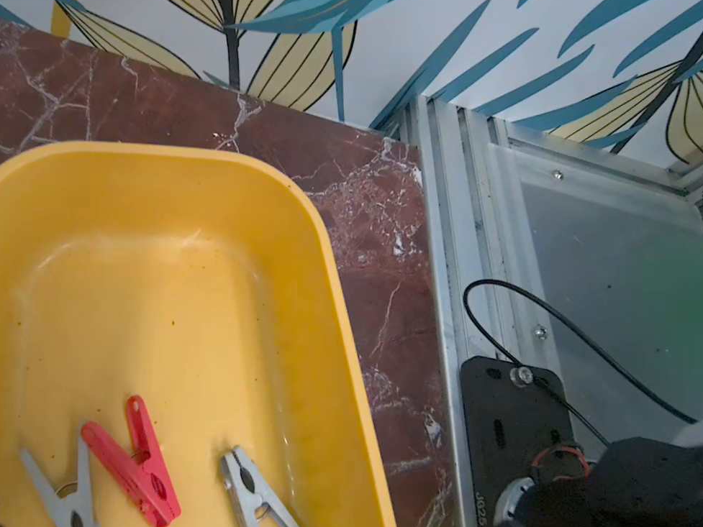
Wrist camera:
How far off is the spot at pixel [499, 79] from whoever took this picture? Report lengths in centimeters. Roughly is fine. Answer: 44 cm
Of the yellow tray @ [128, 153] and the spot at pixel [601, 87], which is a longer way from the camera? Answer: The spot at pixel [601, 87]
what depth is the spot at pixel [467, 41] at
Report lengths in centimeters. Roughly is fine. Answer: 40 cm
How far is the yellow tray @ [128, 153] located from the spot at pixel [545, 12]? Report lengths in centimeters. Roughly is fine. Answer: 32 cm
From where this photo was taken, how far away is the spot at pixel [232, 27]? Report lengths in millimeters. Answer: 367 mm
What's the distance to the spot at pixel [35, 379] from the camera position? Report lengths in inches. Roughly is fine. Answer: 8 in
